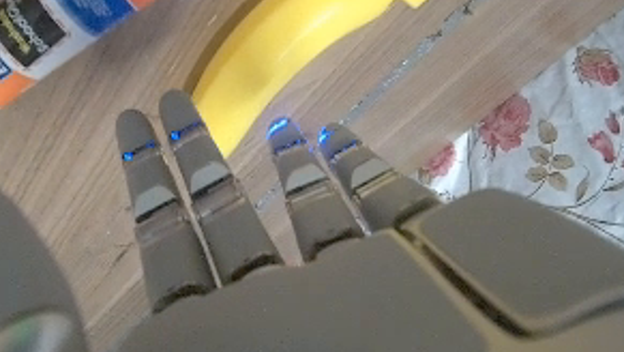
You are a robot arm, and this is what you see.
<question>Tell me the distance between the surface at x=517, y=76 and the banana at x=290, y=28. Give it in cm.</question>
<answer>~38.2 centimeters</answer>
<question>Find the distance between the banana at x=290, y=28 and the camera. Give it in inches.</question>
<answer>Roughly 8.5 inches.</answer>
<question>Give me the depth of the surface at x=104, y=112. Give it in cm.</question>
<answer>Approximately 22.9 centimeters.</answer>
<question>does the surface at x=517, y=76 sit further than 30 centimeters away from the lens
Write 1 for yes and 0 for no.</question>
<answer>1</answer>
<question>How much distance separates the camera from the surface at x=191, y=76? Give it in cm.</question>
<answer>Somewhere near 24.3 centimeters.</answer>
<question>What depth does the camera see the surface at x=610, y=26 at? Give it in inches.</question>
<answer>Estimated at 20.8 inches.</answer>
